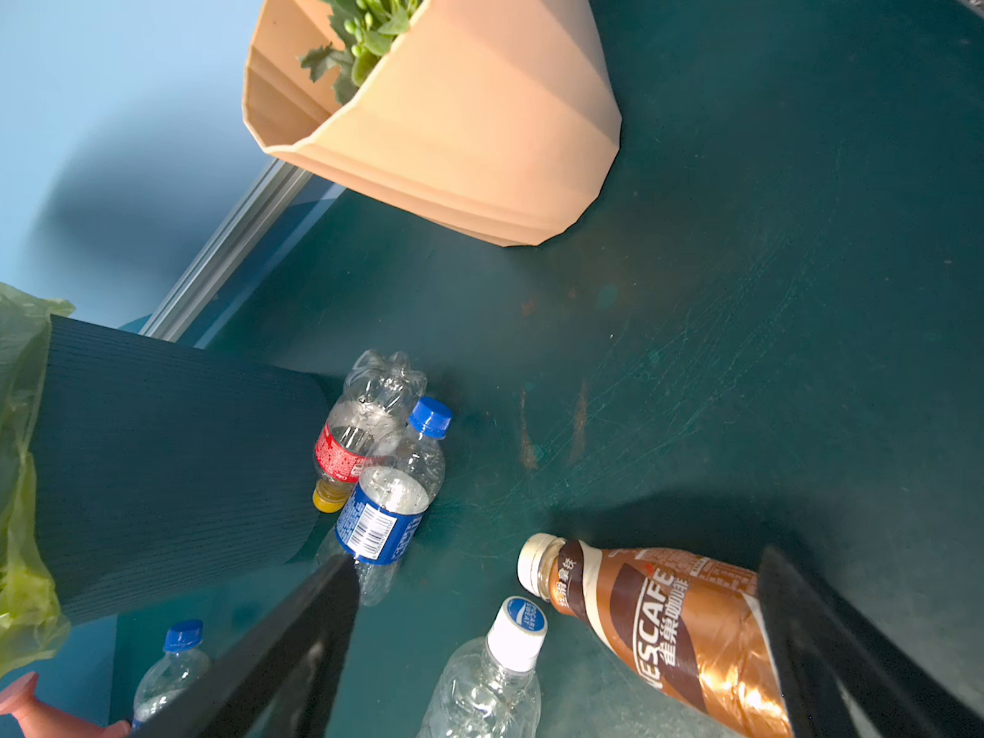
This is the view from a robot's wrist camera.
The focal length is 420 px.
the brown bottle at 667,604 offset from gripper (L/R): Right: 5.7 cm
the peach flower pot at 476,133 offset from gripper (L/R): Left: 3.2 cm
the peach flower pot at 476,133 vertical alignment error from the tool axis, hand camera: Up: 7.7 cm
Vertical direction from the gripper's centerline to the brown bottle in wrist view: Down
the brown bottle forward offset from the gripper tips along the gripper's axis: 5.5 cm
